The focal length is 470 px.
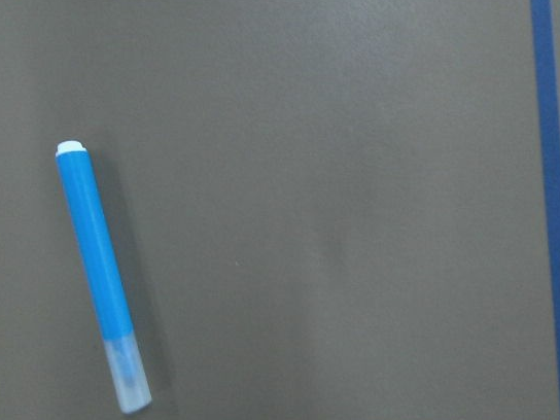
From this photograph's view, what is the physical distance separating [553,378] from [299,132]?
6.90 inches

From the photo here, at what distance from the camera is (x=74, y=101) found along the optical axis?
0.245m

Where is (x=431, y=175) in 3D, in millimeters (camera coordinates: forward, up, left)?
(241, 17, -77)

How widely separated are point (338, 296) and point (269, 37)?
0.452 feet

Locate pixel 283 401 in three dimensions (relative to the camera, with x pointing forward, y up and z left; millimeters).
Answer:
(241, -97, -2)

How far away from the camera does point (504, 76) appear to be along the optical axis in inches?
9.49

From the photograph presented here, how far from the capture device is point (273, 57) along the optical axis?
0.799ft

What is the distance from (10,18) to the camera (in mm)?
247

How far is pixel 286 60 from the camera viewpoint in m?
0.243

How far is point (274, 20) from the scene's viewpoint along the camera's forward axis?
24.4cm

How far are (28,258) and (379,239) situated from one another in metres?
0.181

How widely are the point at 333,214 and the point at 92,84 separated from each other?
143 millimetres

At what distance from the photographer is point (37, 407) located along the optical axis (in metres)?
0.244

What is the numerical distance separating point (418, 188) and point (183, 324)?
0.138m

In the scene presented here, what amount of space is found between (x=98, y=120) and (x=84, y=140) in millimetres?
12

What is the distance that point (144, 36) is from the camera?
0.804 ft

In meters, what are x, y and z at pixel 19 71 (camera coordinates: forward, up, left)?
(0.246, 0.073, 0.138)

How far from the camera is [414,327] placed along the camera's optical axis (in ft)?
0.789
